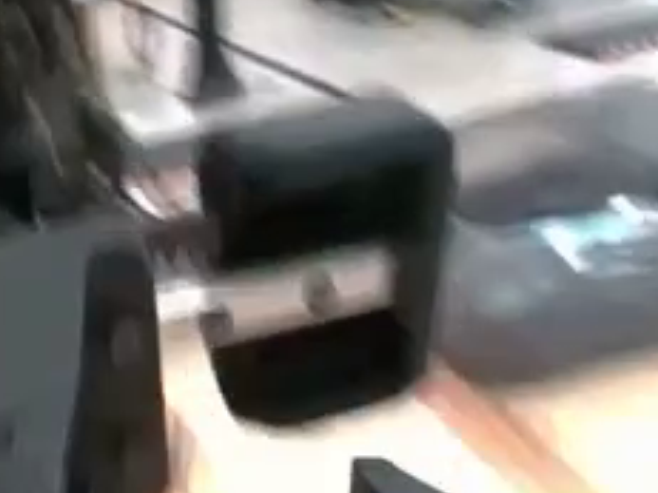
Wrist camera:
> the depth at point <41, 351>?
11.1 centimeters
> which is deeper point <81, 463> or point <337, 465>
point <337, 465>
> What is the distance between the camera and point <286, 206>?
16.3 centimeters
